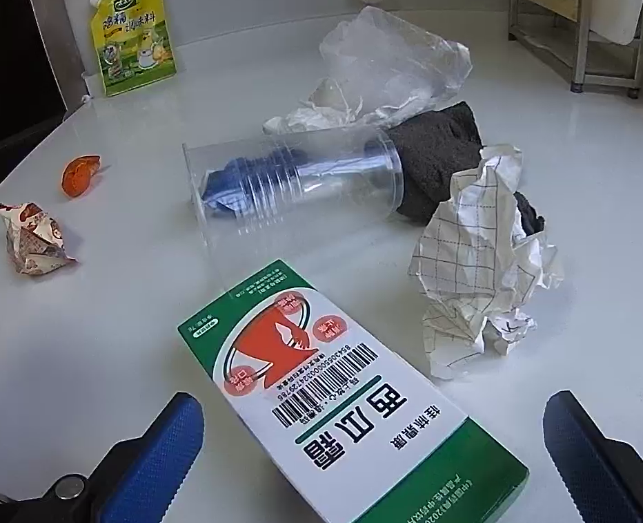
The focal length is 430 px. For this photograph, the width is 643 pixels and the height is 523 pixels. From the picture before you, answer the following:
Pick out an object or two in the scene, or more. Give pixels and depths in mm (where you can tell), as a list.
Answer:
- rack (572,18): 315 mm
- dark cloth (437,153): 214 mm
- clear plastic bag (392,67)
- clear plastic cup (296,188)

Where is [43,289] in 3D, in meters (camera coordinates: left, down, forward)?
(0.185, 0.015, 0.238)

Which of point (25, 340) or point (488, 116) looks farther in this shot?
point (488, 116)

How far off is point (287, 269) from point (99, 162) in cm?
27.8

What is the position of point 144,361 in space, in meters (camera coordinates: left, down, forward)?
(0.082, 0.044, 0.180)

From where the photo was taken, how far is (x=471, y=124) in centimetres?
24.4

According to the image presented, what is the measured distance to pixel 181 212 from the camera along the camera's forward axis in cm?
26.7

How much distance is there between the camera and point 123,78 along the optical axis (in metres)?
0.558

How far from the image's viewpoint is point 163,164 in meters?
0.328

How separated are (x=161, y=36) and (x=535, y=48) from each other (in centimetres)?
50.9

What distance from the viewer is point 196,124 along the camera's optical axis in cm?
38.3

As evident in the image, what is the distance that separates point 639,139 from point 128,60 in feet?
2.124

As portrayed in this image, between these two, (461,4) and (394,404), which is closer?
(394,404)

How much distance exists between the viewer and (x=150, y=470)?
83 mm

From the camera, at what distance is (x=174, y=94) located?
49.0 cm

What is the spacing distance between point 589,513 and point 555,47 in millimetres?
485

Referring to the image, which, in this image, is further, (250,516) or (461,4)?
(461,4)

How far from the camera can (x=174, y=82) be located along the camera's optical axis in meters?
0.537
